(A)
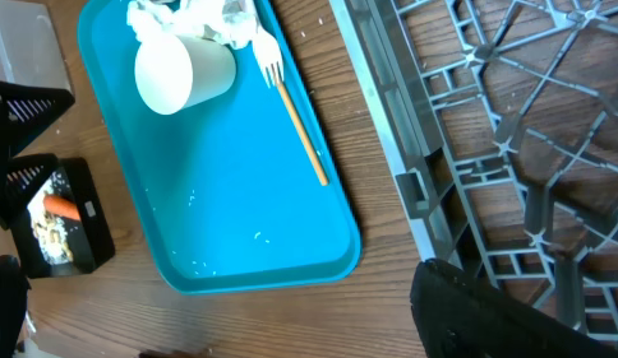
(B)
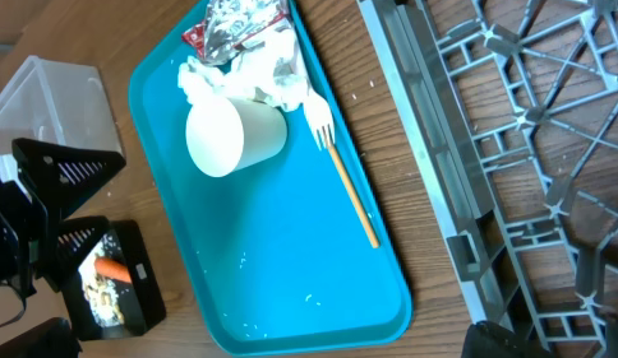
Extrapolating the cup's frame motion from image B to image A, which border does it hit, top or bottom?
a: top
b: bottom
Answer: a
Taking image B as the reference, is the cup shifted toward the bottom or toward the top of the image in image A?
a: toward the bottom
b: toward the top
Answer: b
